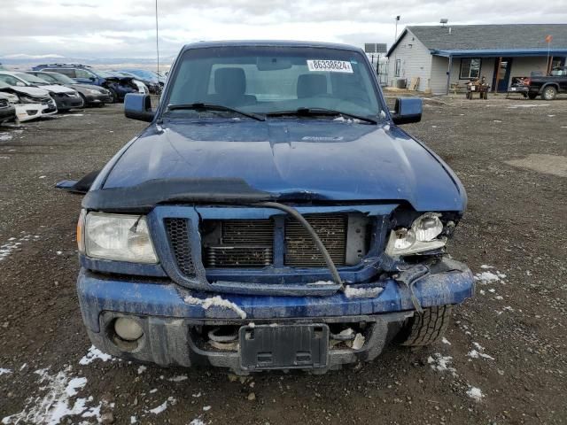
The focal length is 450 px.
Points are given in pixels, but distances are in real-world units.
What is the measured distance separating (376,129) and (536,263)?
2077 mm

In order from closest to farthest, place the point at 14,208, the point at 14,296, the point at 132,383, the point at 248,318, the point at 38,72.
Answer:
the point at 248,318
the point at 132,383
the point at 14,296
the point at 14,208
the point at 38,72

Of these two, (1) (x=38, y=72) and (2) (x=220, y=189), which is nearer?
(2) (x=220, y=189)

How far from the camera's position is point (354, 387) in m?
2.36

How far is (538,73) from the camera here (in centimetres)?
2530

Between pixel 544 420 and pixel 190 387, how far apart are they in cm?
173

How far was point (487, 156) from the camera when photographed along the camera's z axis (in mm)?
8617

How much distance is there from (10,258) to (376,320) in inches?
133

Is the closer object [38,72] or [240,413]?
[240,413]

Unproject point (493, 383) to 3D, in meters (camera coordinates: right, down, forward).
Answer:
(1.10, 0.90, 2.38)

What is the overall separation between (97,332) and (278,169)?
3.54 ft

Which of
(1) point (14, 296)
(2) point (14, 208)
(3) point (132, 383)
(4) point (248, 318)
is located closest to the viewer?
(4) point (248, 318)

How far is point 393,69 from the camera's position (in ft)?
124

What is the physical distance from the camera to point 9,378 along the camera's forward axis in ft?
7.82

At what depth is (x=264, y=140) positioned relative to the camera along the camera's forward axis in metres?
2.48

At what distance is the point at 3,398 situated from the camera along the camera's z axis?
223cm

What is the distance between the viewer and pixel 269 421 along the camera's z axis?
2.13 m

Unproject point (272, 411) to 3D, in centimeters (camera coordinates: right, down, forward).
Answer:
(-5, 97, 220)

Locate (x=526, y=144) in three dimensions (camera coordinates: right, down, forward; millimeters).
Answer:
(5346, -1490, 9930)

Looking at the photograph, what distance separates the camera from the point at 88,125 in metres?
13.3

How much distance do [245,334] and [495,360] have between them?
1.57 metres

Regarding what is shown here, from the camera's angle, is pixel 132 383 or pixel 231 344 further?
pixel 132 383

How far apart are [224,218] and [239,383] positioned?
1005 mm
